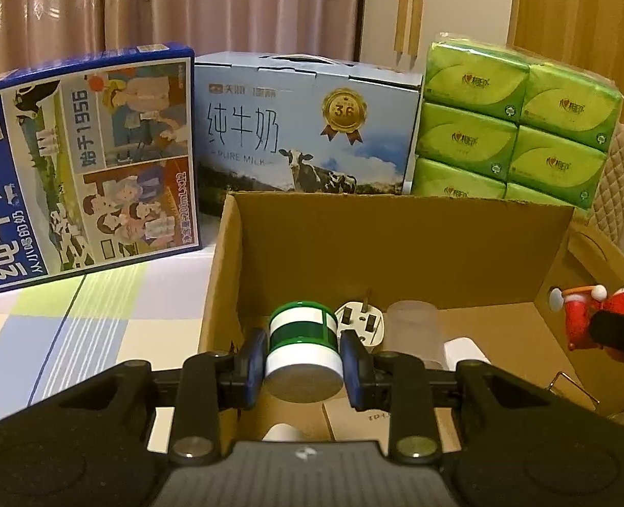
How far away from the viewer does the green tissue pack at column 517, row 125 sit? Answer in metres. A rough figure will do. About 0.41 metres
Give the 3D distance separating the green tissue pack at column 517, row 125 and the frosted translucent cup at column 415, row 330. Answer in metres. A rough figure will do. About 0.30 metres
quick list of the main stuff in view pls Open cardboard box, green-and-white container, milk boxes, green packs, frosted cup, checked tablecloth.
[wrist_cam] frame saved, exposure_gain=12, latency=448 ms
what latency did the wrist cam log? 448 ms
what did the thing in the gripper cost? Can't tell from the photo.
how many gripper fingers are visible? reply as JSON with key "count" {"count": 2}
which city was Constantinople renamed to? Constantinople is now called Istanbul.
